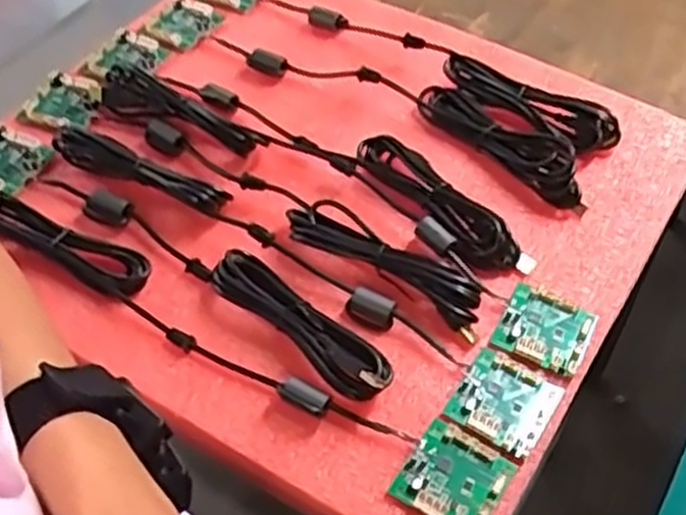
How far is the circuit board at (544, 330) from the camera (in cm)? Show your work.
Edge pixels: (503, 311), (587, 350)
True size ≈ 6.2 cm
Apparent size = √((587 - 503)² + (350 - 311)²) = 93 px
Focal length ≈ 810 px
Depth = focal length · true size / apparent size = 810 · 6.2 / 93 = 54.0 cm
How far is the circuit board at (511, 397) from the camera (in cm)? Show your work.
Edge pixels: (462, 378), (545, 429)
True size ≈ 6.2 cm
Apparent size = √((545 - 462)² + (429 - 378)²) = 97 px
Depth = focal length · true size / apparent size = 810 · 6.2 / 97 = 51.8 cm
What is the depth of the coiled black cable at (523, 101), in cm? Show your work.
Edge pixels: (443, 71), (620, 135)
True size ≈ 15.0 cm
Apparent size = √((620 - 443)² + (135 - 71)²) = 188 px
Depth = focal length · true size / apparent size = 810 · 15.0 / 188 = 64.6 cm
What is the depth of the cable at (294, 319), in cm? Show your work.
Edge pixels: (216, 264), (382, 391)
True size ≈ 13.5 cm
Apparent size = √((382 - 216)² + (391 - 264)²) = 209 px
Depth = focal length · true size / apparent size = 810 · 13.5 / 209 = 52.3 cm
